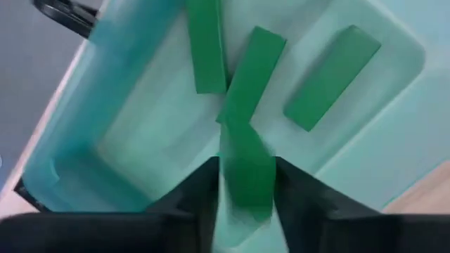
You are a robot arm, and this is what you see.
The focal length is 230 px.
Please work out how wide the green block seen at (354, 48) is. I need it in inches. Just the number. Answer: 1
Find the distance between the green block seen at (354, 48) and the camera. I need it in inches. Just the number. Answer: 6
